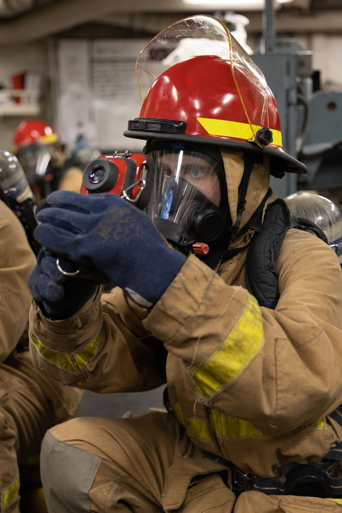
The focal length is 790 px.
camera-to-blue firefighting glove @ [109, 242] distance ... 3.7 feet
lens-to-scba full face mask @ [189, 195] distance ... 4.6 feet
nearer the camera, the red fire helmet @ [207, 94] or the clear face shield on helmet @ [206, 44] ... The red fire helmet
the red handheld thermal imaging camera observed depth ... 4.0 feet
depth reading for the spot at pixel [286, 417] ... 3.8 feet
Euclidean distance the red handheld thermal imaging camera @ [121, 177] to the blue firefighting glove @ [109, 242] ... 0.5 feet
